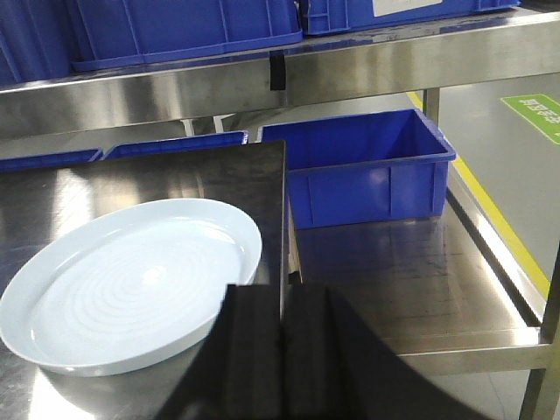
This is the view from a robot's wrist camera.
Q1. So how far is the plate at (130, 279) from pixel (343, 192), in inches?
A1. About 31.0 inches apart.

Q2. Say the depth of the plate at (130, 279). Answer in inches.
A2. Looks like 13.8 inches.

Q3. Is pixel (262, 69) set back farther from the camera than pixel (336, 354)?
A3. Yes

Q4. What distance separates pixel (262, 69) from pixel (17, 52), in inches?
A4. 12.8 inches or so.

Q5. At what distance from the camera does pixel (17, 52) appear, in inches?
A5. 22.1 inches.

Q6. What's the camera's distance to pixel (110, 45), in inches?
A6. 25.6 inches, roughly.

Q7. What distance separates pixel (343, 192) from the camera, in inches?
A7. About 42.7 inches.

Q8. Pixel (227, 94) is less than 40 inches from camera, true?
A8. Yes

